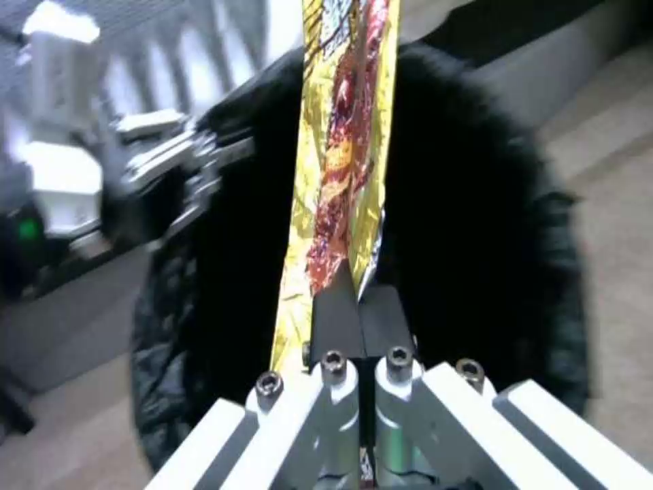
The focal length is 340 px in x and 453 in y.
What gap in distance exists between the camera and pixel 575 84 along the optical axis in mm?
946

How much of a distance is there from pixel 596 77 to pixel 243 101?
1.176 metres

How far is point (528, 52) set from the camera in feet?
2.491

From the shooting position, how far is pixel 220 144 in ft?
0.784

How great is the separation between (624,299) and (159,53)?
711 mm

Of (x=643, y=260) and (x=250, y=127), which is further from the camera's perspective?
(x=643, y=260)

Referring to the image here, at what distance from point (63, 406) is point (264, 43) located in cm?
64.1

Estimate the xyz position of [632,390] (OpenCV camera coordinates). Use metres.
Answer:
(0.375, 0.138, 0.408)

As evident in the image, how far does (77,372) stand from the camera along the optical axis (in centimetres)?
66.4

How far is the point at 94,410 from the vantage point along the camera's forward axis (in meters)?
0.622

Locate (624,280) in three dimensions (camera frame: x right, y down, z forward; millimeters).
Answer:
(459, 46, 512)

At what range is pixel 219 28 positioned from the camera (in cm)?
46.1

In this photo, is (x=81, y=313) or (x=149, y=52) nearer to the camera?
(x=149, y=52)

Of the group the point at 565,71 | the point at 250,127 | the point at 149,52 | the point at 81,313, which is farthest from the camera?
the point at 565,71

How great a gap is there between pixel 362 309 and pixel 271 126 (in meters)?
0.171

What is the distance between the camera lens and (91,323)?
64.1cm

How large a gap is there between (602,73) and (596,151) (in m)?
0.400

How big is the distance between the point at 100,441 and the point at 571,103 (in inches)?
49.26

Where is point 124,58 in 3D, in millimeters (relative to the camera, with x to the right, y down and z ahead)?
(-261, -177, 430)

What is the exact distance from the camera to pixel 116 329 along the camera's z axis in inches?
26.12

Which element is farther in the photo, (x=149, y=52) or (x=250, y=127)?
(x=149, y=52)

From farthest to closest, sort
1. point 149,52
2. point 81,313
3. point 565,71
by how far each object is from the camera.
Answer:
1. point 565,71
2. point 81,313
3. point 149,52

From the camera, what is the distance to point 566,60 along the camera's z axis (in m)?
0.872
